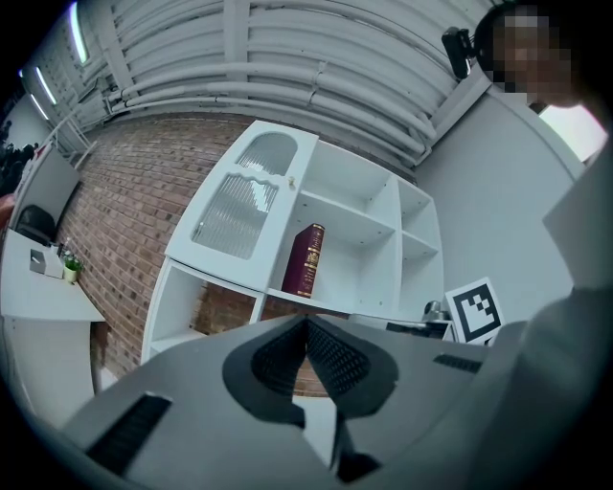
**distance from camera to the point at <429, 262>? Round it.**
Roughly 0.57 metres

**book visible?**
Yep

